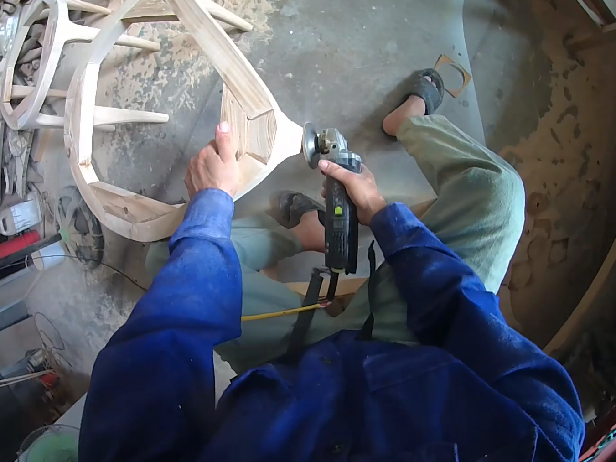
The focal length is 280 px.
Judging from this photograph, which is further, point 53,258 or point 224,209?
point 53,258

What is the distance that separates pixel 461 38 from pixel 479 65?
101 millimetres

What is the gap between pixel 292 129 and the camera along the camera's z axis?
459 mm

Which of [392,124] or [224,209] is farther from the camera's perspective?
[392,124]

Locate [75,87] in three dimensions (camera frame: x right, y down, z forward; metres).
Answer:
(-0.515, -0.337, 0.407)

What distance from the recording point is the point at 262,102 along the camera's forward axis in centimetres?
37.9

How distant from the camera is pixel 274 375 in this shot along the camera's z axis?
0.218m

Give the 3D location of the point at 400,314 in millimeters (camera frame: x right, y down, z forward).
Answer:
(155, 135, 432)

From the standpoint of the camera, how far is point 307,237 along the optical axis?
708 millimetres

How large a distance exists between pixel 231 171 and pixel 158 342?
0.847 ft

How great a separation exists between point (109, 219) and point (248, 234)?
1.033 ft

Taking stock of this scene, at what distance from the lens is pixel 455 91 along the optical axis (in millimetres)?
691

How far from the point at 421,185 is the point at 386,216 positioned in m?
0.438

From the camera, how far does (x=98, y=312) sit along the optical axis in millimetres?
1229

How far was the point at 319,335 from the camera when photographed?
430mm

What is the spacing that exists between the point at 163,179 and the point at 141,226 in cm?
53.6

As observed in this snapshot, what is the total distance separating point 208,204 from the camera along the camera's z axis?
0.372 m

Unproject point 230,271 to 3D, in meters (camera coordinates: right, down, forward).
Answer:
(-0.102, 0.054, 0.358)

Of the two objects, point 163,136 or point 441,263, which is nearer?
point 441,263

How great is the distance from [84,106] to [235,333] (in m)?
0.586

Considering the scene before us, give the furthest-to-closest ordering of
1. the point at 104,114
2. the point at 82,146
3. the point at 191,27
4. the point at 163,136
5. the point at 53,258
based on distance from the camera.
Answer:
the point at 53,258 → the point at 163,136 → the point at 104,114 → the point at 82,146 → the point at 191,27

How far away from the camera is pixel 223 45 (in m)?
0.357

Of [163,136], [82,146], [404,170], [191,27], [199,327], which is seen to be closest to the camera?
[199,327]
